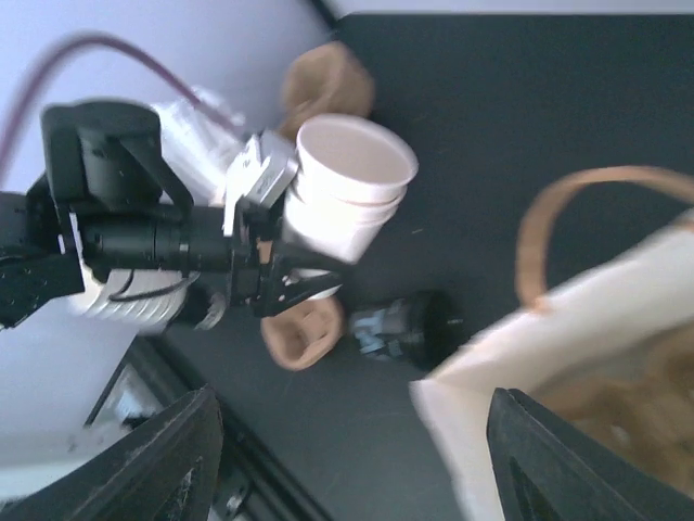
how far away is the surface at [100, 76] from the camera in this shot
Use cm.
62.6
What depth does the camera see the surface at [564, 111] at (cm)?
51.2
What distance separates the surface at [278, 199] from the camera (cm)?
32.9
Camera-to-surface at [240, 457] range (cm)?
59.5
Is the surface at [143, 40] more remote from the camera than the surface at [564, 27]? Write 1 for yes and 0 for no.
1
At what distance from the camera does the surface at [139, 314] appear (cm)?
60.8
